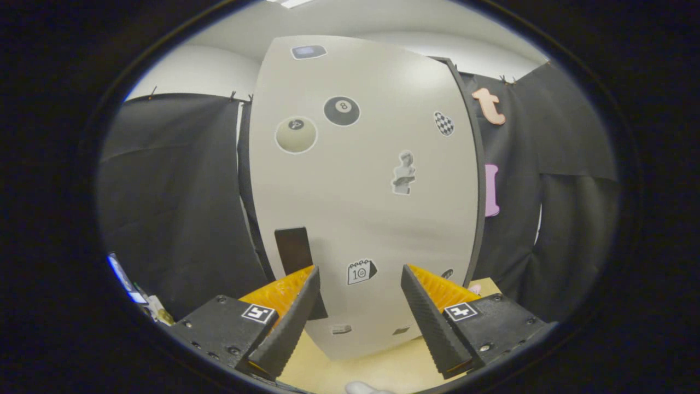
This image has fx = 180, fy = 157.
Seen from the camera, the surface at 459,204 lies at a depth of 0.265 metres.
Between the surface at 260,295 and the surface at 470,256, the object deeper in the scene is the surface at 470,256.
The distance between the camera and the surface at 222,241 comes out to 0.793 metres.
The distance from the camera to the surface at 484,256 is 0.753 metres.
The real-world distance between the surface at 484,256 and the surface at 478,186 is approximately 0.799 metres.
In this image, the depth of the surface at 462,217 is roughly 0.274 metres.
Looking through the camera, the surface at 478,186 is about 0.281 metres away.
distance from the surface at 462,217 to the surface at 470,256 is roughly 0.126 metres
